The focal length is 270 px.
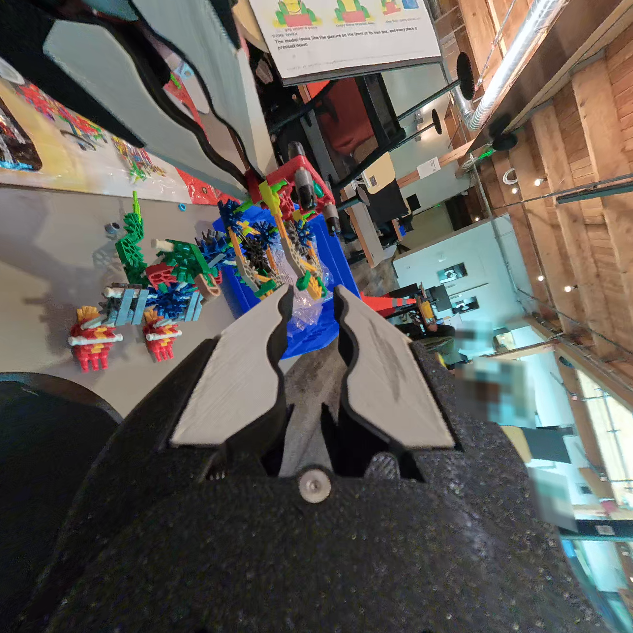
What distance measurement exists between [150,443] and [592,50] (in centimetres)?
500.0

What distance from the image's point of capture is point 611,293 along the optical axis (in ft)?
14.39

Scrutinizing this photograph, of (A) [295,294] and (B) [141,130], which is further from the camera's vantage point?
(A) [295,294]

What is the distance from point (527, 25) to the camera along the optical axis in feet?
9.06

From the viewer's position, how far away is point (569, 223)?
444.0 centimetres

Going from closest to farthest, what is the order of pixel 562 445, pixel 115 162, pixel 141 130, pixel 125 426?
pixel 125 426
pixel 141 130
pixel 115 162
pixel 562 445

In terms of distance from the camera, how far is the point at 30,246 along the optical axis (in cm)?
20.0

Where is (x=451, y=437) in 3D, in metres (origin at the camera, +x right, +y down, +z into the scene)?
(0.033, 0.030, 0.064)

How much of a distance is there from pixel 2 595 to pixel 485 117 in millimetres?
6487

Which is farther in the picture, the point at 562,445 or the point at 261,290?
the point at 562,445

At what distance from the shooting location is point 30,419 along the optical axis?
0.12 m

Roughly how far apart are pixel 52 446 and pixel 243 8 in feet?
1.50

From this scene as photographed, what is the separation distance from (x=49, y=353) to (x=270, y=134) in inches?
64.39

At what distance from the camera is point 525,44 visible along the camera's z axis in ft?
9.74

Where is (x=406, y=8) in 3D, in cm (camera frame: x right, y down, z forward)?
(13.2, -45.1, 38.9)

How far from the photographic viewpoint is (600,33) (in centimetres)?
251.6

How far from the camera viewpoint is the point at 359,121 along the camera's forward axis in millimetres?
1237

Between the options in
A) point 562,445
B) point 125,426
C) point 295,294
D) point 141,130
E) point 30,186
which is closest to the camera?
point 125,426

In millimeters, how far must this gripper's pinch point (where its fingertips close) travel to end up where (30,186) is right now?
248

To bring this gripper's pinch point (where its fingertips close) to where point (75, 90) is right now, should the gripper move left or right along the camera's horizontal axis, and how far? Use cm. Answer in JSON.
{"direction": "left", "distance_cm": 10.2}

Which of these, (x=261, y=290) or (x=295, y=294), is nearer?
(x=261, y=290)

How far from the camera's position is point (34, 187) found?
0.21m

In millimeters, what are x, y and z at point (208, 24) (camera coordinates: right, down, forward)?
(-43, -116, 105)

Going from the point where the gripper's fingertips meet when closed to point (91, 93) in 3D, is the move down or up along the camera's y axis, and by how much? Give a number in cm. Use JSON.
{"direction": "up", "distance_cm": 8.0}

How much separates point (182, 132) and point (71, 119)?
9.16 inches

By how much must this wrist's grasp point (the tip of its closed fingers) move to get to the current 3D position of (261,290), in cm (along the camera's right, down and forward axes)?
(-3.3, -0.1, 0.7)

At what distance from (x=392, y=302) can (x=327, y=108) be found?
2508 millimetres
